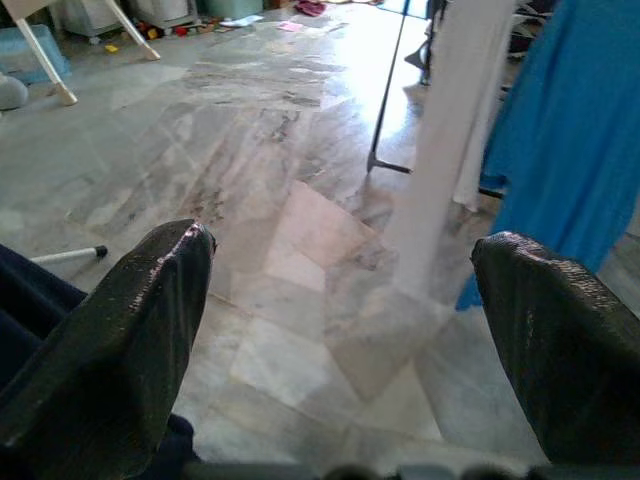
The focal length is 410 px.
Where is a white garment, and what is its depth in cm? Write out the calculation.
Location: (461, 105)
Edges: (419, 135), (482, 153)
Size in the image = √((482 − 419)² + (153 − 135)²) = 66 px
True size ≈ 10.3 cm
Distance from the camera = focal length × true size / size in the image = 410 × 10.3 / 66 = 64.0 cm
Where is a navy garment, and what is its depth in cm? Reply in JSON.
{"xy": [563, 149], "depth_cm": 60.2}
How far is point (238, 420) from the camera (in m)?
0.79
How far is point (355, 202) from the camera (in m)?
1.23
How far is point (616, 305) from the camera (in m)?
0.07
